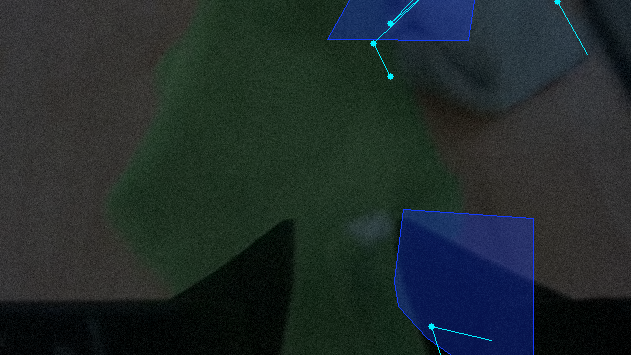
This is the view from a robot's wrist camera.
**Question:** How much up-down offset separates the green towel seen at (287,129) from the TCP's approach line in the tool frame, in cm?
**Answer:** up 2.3 cm

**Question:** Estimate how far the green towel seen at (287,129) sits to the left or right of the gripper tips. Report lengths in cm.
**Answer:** left 2.6 cm

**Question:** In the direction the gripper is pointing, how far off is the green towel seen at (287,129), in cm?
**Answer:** approximately 7.0 cm

